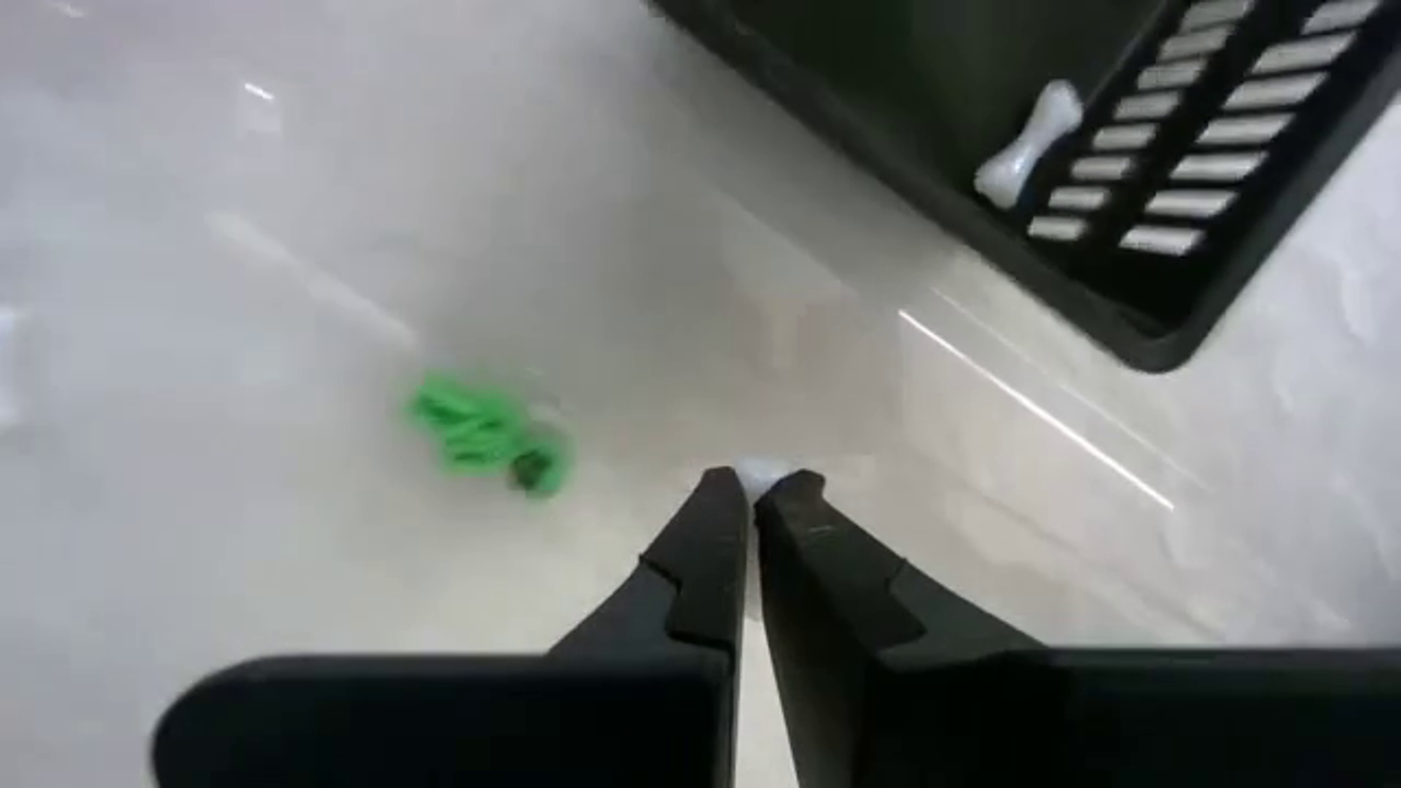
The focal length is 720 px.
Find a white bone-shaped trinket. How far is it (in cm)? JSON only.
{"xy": [1025, 152], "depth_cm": 14.2}
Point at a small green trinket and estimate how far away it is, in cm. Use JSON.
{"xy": [487, 430], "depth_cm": 14.1}
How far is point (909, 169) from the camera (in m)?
0.10
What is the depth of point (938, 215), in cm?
10.6
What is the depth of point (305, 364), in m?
0.15
